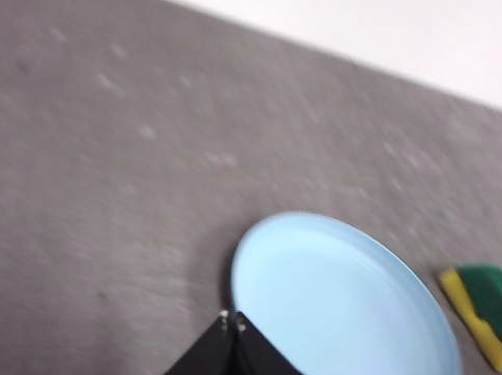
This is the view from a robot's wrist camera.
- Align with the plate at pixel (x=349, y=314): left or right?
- right
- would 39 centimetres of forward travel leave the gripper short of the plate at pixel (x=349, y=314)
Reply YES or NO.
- NO
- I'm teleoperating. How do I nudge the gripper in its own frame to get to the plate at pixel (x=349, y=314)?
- right 9.8 centimetres / down 13.0 centimetres / forward 23.1 centimetres
